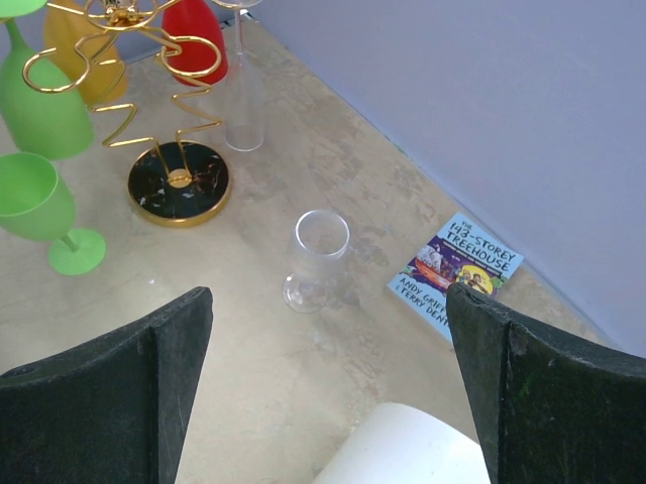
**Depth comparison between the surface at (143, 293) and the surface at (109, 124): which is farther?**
the surface at (109, 124)

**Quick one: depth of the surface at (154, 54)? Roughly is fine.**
approx. 76 cm

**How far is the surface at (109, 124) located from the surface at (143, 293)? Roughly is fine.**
approx. 32 cm

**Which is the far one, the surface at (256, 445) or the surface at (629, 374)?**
the surface at (256, 445)

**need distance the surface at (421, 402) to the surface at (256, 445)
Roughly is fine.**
approx. 22 cm

